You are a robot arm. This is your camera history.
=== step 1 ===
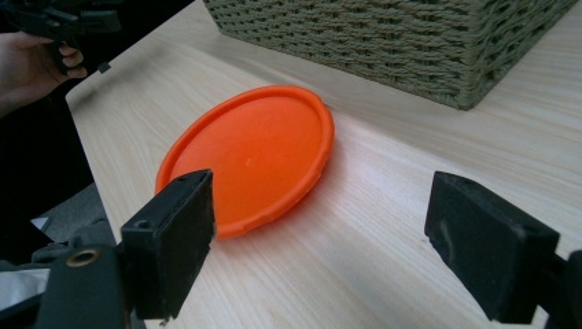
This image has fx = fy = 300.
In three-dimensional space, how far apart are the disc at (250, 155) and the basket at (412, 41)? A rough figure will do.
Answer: 14 cm.
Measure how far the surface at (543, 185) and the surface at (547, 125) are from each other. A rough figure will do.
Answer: 4 cm.
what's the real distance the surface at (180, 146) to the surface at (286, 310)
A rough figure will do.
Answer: 17 cm.
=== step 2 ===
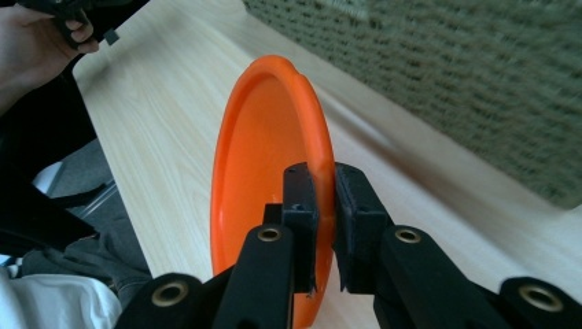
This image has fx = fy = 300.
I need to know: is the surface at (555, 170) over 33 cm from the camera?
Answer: No.
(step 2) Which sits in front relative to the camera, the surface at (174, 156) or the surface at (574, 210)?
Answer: The surface at (574, 210).
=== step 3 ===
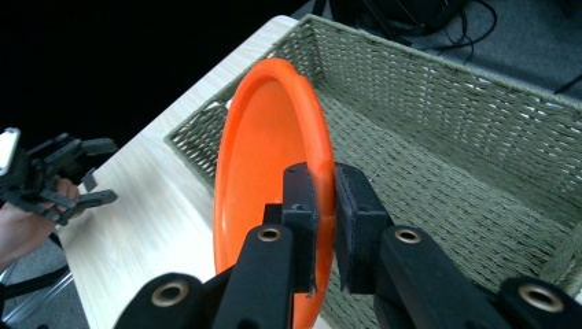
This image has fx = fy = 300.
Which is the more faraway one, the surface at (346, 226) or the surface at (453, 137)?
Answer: The surface at (453, 137).
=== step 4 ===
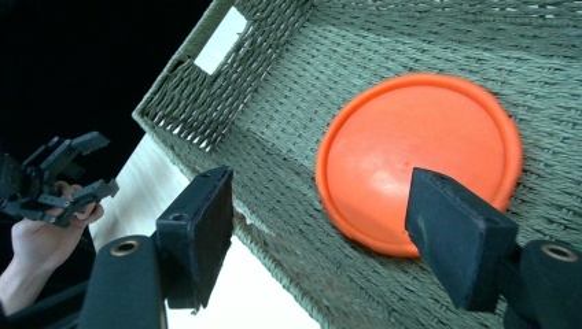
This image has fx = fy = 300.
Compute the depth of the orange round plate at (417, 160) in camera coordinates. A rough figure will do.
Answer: 23 cm.
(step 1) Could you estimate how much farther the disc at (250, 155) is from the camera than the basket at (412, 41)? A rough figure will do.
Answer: 5 cm.
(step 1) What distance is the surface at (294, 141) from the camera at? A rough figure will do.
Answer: 23 cm.
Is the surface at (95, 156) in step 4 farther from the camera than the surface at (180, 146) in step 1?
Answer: Yes.
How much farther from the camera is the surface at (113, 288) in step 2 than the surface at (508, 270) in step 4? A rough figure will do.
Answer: 28 cm.
